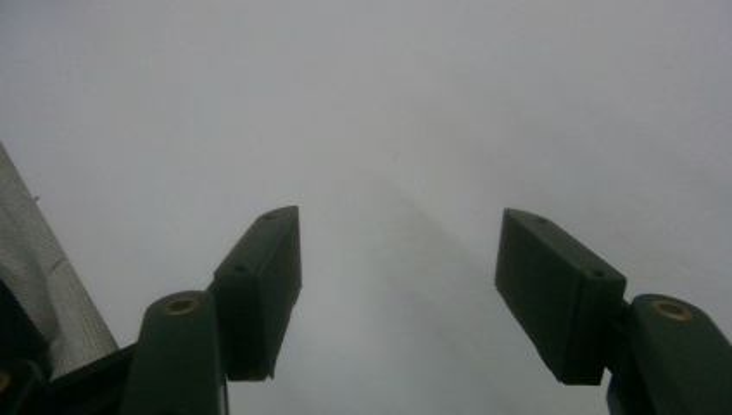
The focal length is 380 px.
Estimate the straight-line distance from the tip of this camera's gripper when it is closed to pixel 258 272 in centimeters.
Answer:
5.3

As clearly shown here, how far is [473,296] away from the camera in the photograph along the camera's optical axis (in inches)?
6.50

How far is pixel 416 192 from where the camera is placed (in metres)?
0.19

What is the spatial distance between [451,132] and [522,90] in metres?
0.05

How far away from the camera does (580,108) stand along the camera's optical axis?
19.6cm

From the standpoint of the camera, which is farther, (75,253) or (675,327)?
(75,253)

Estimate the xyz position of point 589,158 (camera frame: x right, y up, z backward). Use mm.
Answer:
(111, 24, -184)

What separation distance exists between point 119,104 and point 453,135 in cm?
20.6

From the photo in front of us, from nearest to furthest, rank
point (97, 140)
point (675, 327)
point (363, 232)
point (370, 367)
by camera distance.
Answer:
1. point (675, 327)
2. point (370, 367)
3. point (363, 232)
4. point (97, 140)

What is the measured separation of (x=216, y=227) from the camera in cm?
19.3

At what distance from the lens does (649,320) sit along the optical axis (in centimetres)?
6.3

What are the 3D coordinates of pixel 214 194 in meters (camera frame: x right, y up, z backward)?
(-0.080, 0.007, -0.201)

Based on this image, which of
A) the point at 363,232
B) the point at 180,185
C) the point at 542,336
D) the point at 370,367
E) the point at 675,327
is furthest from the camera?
the point at 180,185

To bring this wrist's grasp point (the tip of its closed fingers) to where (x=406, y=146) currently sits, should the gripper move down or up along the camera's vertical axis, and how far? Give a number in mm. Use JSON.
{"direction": "up", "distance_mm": 39}

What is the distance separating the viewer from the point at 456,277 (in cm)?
16.9

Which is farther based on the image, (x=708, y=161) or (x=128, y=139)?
(x=128, y=139)

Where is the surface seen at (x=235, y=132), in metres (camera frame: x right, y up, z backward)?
(-0.074, 0.043, -0.216)

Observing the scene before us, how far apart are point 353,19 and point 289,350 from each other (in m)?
0.20

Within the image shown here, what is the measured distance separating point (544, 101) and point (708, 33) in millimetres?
100

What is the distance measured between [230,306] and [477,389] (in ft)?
0.40

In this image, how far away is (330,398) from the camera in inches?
6.17

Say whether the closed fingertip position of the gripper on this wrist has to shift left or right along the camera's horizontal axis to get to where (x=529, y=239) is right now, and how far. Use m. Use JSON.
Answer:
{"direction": "right", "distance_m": 0.030}

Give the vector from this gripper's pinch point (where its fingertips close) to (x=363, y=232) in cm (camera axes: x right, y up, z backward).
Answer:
(-1.0, -0.6, -6.9)

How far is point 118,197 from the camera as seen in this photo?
0.683 feet

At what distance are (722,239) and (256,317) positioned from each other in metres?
0.20

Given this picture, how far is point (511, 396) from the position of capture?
149 millimetres

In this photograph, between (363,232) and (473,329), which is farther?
(363,232)
